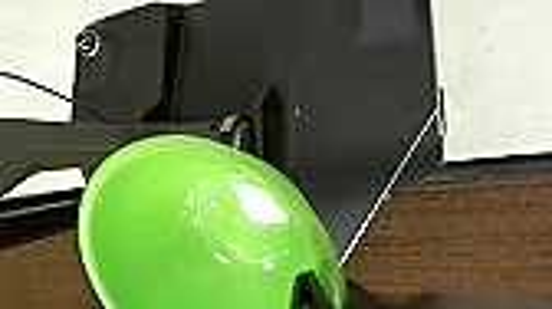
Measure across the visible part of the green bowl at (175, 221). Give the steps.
Physical size ≈ 11.7 cm
Endpoints: (77, 221), (320, 221)
Size in pixels = 320 - 77 = 243 px
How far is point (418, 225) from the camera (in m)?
0.652
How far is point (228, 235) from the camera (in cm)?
16.9
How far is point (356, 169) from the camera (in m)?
0.387
